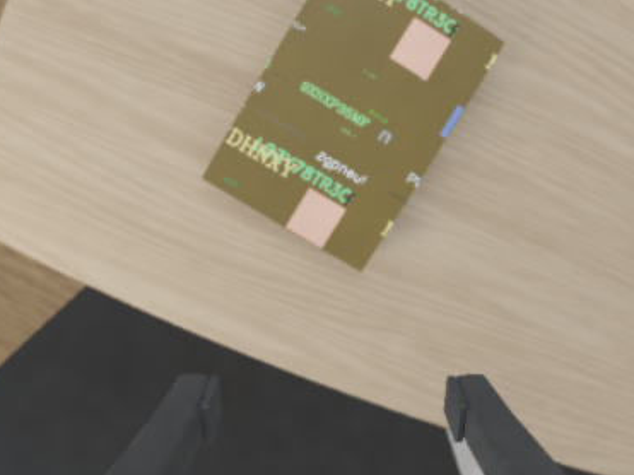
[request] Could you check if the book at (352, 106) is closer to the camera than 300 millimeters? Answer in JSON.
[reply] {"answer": false}
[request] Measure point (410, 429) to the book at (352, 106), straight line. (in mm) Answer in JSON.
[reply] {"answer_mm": 860}
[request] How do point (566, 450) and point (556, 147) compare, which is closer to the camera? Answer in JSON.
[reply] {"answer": "point (556, 147)"}
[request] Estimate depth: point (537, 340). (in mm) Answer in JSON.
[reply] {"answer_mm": 472}
